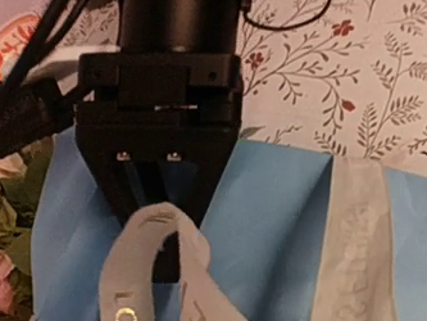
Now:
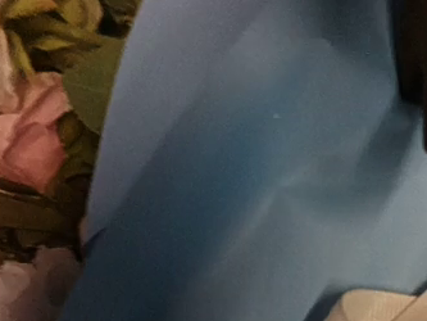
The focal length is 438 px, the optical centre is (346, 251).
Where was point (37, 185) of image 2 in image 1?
[3, 309]
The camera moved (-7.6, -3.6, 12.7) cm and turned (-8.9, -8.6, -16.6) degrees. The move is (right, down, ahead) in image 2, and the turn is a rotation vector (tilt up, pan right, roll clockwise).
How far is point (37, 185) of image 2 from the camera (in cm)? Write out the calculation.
Same point in image 1: (3, 309)
Lens distortion: too large to triangulate
Depth by eye ≈ 12.5 cm
